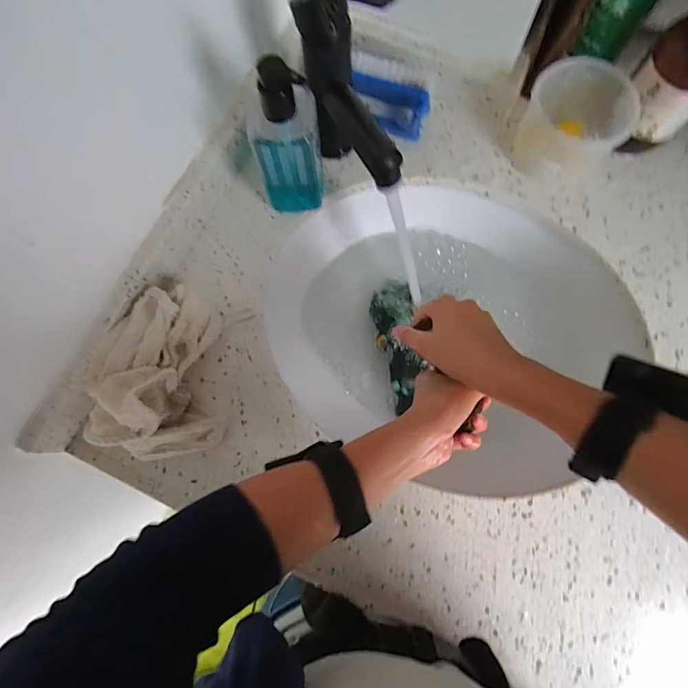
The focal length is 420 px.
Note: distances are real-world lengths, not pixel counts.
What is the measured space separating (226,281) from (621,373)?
0.371m

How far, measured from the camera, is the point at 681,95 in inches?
15.74

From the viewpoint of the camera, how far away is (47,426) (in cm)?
39.0

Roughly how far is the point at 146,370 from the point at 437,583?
0.328 metres

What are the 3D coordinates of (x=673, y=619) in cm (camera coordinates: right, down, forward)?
(29.2, 24.4, 37.6)

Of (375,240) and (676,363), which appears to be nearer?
(676,363)

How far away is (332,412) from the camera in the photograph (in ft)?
1.672

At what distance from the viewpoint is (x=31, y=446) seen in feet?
1.264

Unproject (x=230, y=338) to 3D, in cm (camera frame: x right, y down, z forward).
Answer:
(-12.0, -0.6, 44.5)

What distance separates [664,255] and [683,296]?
4.7 cm

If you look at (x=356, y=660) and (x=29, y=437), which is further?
(x=29, y=437)

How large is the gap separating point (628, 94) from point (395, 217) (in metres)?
0.266

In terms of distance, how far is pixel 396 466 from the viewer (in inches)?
12.51

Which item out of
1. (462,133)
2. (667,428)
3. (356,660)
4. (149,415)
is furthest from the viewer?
(462,133)

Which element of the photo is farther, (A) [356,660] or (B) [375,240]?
(B) [375,240]

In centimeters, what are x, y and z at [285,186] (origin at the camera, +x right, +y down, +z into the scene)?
(-5.8, -15.7, 42.4)

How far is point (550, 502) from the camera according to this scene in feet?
1.310

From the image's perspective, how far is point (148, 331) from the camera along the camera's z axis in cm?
39.8

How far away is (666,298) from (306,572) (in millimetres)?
455

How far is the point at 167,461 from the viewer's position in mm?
416

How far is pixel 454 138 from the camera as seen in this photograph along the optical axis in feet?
1.621

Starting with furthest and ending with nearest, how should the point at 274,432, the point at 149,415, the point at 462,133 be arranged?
the point at 462,133
the point at 274,432
the point at 149,415

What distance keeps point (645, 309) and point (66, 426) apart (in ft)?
1.946
